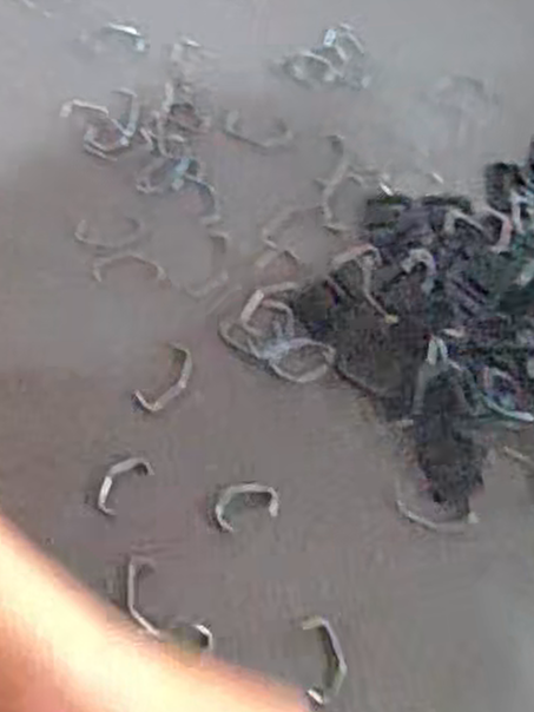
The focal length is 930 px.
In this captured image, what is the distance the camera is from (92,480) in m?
0.469

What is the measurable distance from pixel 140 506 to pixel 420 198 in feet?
0.731

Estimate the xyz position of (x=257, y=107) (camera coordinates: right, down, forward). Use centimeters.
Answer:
(-0.5, -14.2, 52.2)

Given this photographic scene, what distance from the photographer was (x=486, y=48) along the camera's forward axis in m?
0.546

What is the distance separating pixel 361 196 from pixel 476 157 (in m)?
0.070

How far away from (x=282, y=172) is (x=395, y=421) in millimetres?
150

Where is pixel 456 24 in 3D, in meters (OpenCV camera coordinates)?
(0.118, -0.206, 0.564)

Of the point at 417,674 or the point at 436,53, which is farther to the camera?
the point at 436,53

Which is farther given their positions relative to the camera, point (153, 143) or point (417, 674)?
point (153, 143)

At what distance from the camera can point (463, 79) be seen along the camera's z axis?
1.754 feet

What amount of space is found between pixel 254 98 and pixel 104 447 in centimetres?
21.4

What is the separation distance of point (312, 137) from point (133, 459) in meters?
0.203

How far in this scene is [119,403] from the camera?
1.574ft

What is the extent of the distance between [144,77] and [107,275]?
11.9cm

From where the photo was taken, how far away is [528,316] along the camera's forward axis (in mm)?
488

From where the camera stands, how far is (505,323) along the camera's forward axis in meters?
0.486

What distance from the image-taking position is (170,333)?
491 mm

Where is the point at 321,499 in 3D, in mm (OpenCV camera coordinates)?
(27, 71, 472)

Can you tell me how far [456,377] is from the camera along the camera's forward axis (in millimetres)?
480

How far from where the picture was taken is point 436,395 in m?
0.479
